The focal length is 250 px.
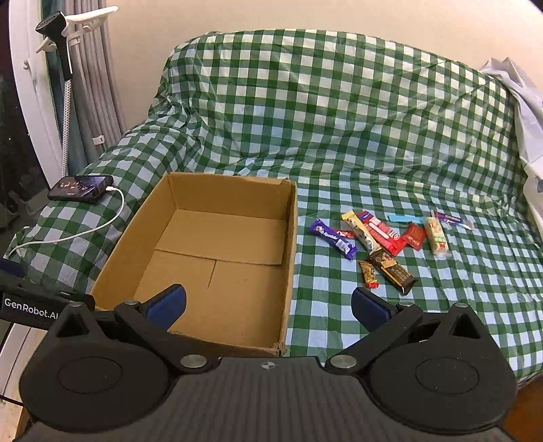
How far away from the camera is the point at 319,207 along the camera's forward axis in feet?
2.083

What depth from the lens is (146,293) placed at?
41.0 cm

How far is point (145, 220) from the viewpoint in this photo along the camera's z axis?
1.450 feet

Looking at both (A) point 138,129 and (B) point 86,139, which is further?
(B) point 86,139

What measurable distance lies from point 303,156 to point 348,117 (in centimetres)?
18.1

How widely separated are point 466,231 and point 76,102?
132.3 centimetres

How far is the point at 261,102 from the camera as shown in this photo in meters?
0.688

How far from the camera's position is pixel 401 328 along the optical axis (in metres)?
0.070

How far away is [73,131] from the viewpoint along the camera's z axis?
27.01 inches

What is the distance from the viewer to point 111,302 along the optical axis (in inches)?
13.16

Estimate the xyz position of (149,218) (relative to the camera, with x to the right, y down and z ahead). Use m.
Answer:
(-0.232, -0.019, 0.457)

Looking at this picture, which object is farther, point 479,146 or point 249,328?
point 479,146

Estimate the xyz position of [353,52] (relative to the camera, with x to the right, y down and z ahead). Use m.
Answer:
(0.242, -0.500, 0.572)

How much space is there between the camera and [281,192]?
51.6 centimetres

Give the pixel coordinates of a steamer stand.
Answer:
(64,85)

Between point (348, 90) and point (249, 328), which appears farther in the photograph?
point (348, 90)

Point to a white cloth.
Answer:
[523,99]

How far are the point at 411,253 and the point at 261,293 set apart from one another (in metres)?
0.362

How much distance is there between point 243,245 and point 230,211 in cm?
10.2
